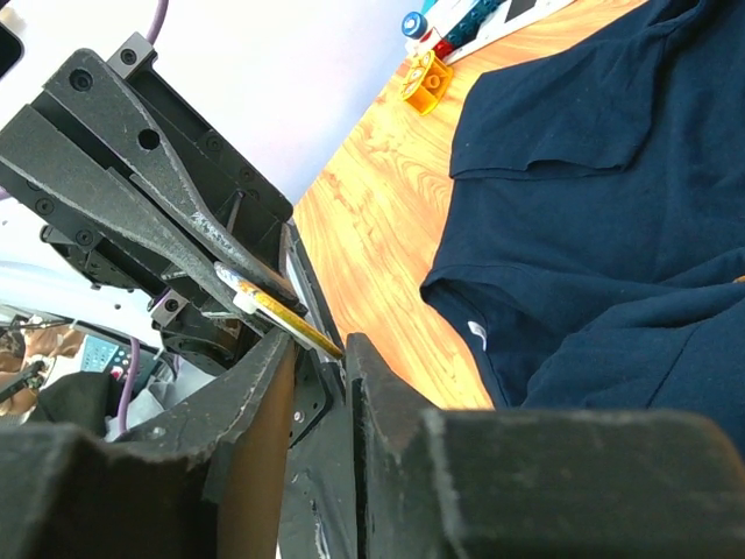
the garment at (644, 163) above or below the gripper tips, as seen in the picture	above
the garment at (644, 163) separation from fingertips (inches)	10.5
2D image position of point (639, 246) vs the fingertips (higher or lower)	higher
